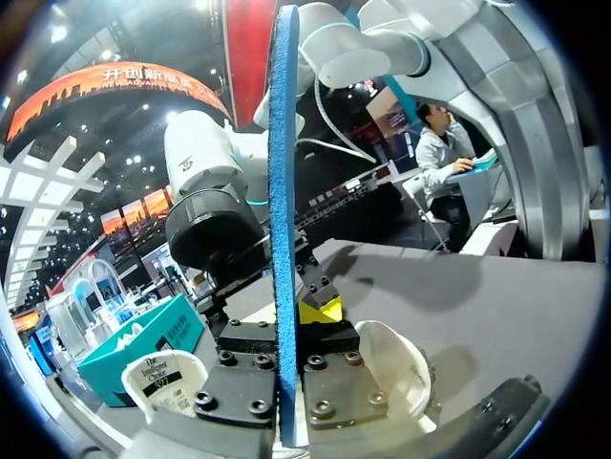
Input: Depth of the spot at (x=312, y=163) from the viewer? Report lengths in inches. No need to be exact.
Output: roughly 100 in
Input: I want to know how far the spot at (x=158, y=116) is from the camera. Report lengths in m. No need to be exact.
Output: roughly 3.26 m
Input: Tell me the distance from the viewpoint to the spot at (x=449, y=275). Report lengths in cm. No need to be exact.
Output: roughly 26 cm
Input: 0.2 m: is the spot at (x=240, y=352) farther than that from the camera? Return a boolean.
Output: false
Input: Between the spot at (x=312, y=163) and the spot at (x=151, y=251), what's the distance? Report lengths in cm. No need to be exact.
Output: roughly 486 cm
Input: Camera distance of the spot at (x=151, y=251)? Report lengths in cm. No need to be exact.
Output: roughly 445 cm
